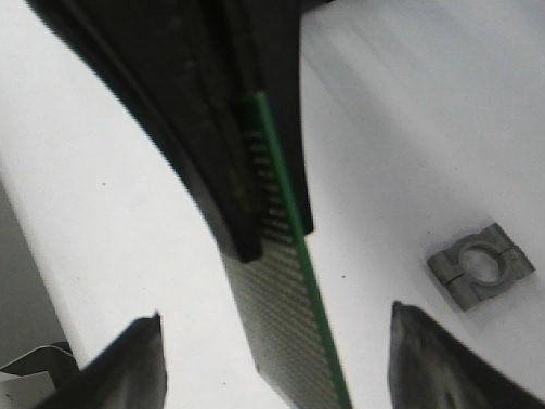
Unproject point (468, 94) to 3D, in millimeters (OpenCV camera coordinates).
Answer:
(146, -82, 401)

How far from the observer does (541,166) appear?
1.231 ft

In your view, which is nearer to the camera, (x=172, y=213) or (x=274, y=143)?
(x=274, y=143)

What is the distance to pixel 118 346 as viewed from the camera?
0.097 metres

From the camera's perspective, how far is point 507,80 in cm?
40.5

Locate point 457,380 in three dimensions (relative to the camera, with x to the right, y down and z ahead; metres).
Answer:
(0.028, 0.027, 0.083)

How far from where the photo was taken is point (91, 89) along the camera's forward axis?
1.329 ft

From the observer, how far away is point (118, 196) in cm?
36.7

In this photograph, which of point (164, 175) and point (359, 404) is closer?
point (359, 404)

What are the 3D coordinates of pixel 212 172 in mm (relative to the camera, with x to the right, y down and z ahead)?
(-11, -6, 100)

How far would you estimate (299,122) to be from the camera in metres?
0.101

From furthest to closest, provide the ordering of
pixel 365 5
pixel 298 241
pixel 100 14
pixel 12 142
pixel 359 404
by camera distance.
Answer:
pixel 365 5 → pixel 12 142 → pixel 359 404 → pixel 298 241 → pixel 100 14

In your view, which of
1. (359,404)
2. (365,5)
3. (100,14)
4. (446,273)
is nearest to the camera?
(100,14)

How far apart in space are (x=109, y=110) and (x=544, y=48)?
0.335m

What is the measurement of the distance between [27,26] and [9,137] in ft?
0.345

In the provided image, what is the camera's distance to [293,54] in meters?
0.097

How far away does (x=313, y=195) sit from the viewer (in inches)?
14.44

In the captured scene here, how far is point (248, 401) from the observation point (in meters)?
0.311

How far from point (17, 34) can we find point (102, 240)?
0.651ft

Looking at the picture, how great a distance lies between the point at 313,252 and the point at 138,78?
0.888ft

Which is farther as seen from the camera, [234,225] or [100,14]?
[234,225]

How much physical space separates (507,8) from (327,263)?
265 millimetres
